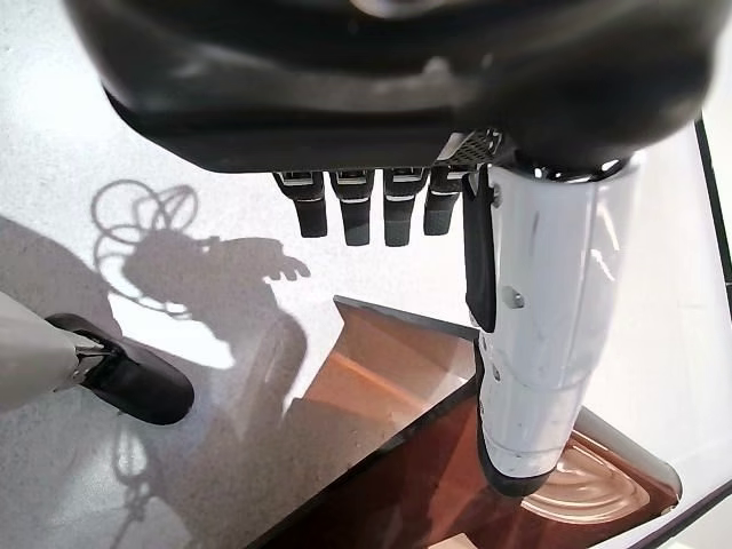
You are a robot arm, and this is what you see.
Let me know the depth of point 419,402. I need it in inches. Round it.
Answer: I'd estimate 25 in.
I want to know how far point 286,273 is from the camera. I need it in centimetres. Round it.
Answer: That's 54 cm.
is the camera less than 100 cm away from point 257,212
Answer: Yes.
